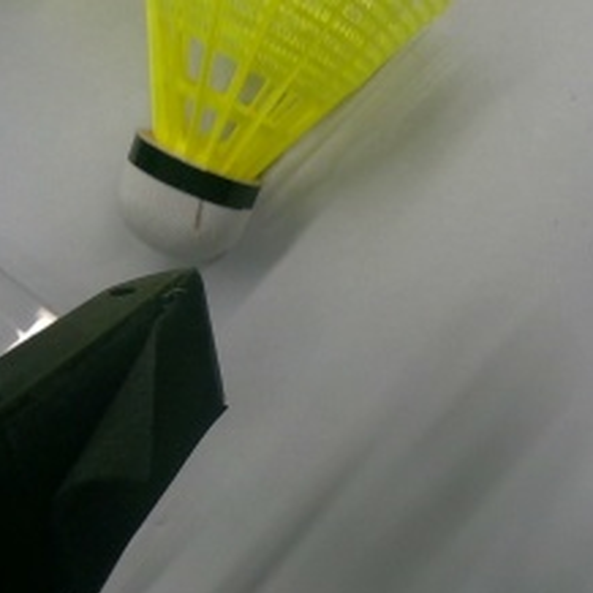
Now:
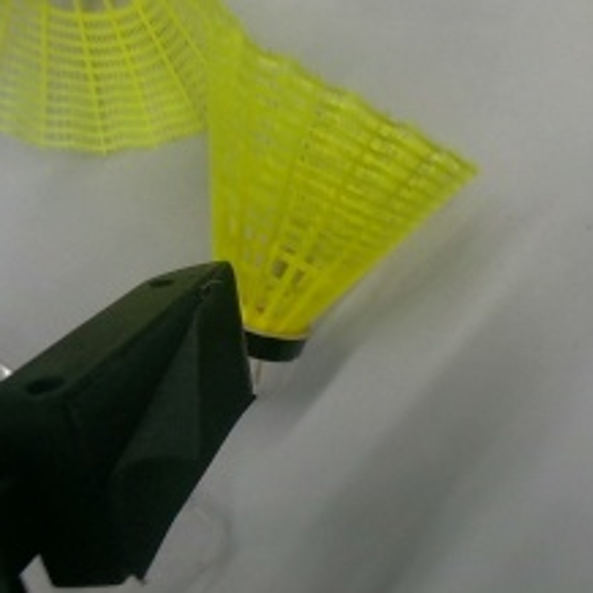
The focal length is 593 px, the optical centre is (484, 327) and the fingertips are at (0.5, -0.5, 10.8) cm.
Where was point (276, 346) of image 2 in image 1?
[222, 188]
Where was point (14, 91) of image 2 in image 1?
out of view
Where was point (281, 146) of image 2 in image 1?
out of view
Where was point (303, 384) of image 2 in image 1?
[256, 251]
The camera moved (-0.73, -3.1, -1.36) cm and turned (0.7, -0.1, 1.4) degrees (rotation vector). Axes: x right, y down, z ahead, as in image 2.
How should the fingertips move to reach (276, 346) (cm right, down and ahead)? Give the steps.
In image 1: (222, 188)
Lens distortion: small
Without the rotation = (222, 188) rotated by (-0.7, 0.1, -1.4) degrees = (221, 202)
Parallax in y = 202 - 346 = -144 px
Pixels from centre = 202 - 327 = -125 px
Depth = (focal length * move down - pixels from centre * move ahead) / parallax = (593 * (-3.1) - (-125) * (-1.36)) / (-144) = (-1838.3 - 170) / (-144) = -2008.3 / (-144) = 13.9 cm
Right of the camera = (x - centre x) * depth / focal length = (276 - 484) * 13.9 / 593 = -4.9 cm
Down from the camera = (y - centre y) * depth / focal length = (346 - 327) * 13.9 / 593 = 0.4 cm
Offset = (right, down, depth) - fingertips = (-4.9, 0.4, 13.9) - (0.5, -0.5, 10.8) = (-5.4, 0.9, 3.1) cm
If I closed now, would that point be between the fingertips? no
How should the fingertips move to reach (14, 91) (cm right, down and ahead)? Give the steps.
In image 1: out of view, so can't triangulate
Estimated depth ≈ 14.1 cm
Right of the camera ≈ -11.3 cm
Down from the camera ≈ -5.7 cm
Offset = (right, down, depth) - fingertips = (-11.3, -5.7, 14.1) - (0.5, -0.5, 10.8) = (-11.8, -5.2, 3.3) cm
If I closed now, would that point be between the fingertips? no
